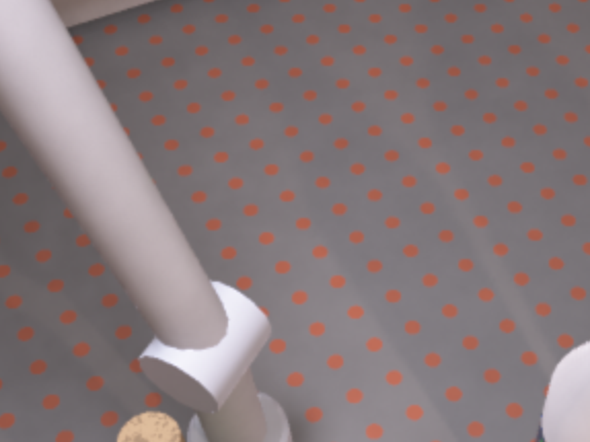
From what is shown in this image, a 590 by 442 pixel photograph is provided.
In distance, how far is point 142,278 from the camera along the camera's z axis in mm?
513

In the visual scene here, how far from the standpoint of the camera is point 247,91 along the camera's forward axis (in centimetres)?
93.9

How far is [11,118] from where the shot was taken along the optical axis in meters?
0.445

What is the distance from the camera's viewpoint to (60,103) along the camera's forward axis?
43.9 cm
